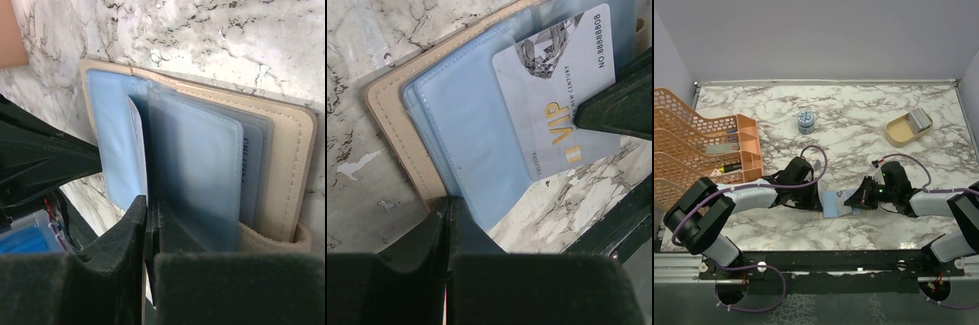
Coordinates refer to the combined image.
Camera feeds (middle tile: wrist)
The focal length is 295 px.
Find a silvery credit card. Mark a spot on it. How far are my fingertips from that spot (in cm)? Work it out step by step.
Where the fingertips would meet: at (450, 202), depth ≈ 14.9 cm
Silvery credit card: at (554, 94), depth ≈ 14.5 cm
Ahead = object depth - fingertip depth = 14.5 - 14.9 = -0.4 cm
Right of the fingertips ≈ 5.2 cm
Down from the fingertips ≈ -5.4 cm
Total distance = √(ahead² + right² + down²) = √((-0.4)² + 5.2² + (-5.4)²) = 7.5 cm
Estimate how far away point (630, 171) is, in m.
0.270
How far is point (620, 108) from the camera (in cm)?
14.5
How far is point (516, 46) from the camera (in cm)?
12.9
